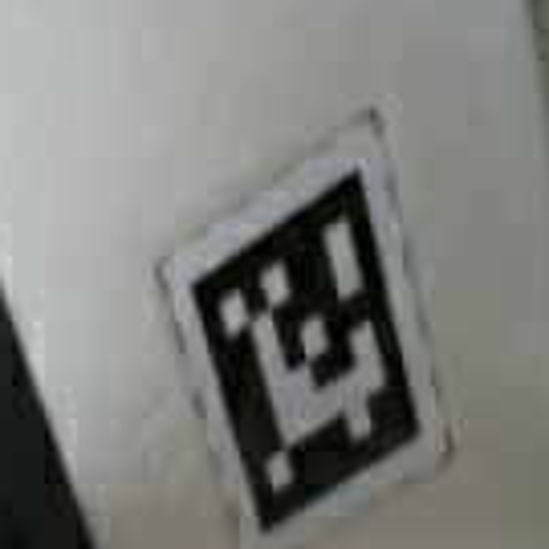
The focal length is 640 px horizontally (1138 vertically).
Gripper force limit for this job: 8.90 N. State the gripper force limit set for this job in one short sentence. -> The gripper force limit is 8.90 N.
Camera-to-point at <136, 136> range (cm)? Answer in a sentence. -> Along the camera's viewing axis, the point at <136, 136> is 6.8cm out.
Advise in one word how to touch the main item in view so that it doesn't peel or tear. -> Gently
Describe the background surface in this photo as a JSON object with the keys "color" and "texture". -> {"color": "off-white", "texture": "mostly smooth"}
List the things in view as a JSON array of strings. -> ["black and white square-patterned marker", "pale smooth surface", "dark area at the lower left"]
Are the camera and pixel <156, 156> separated by more than 10cm? Reply YES or NO. -> NO.
